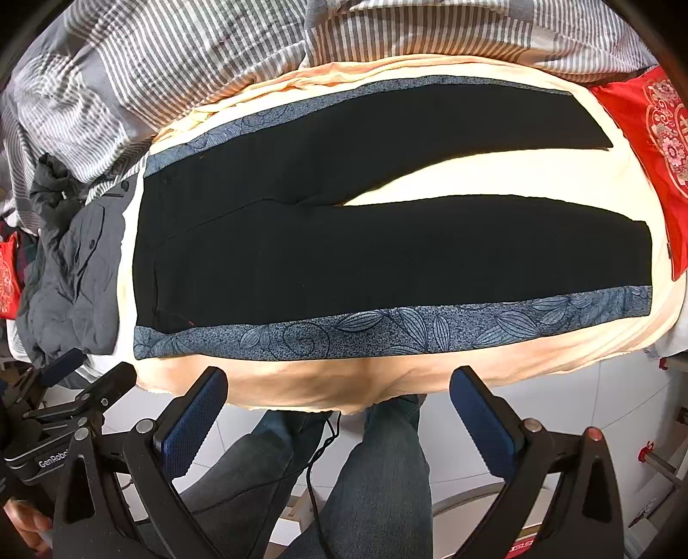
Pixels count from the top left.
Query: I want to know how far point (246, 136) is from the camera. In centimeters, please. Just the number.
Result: 33.4
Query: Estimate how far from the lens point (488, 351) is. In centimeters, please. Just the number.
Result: 26.4
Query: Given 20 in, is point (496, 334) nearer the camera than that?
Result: Yes
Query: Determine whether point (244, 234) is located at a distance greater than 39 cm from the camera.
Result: No
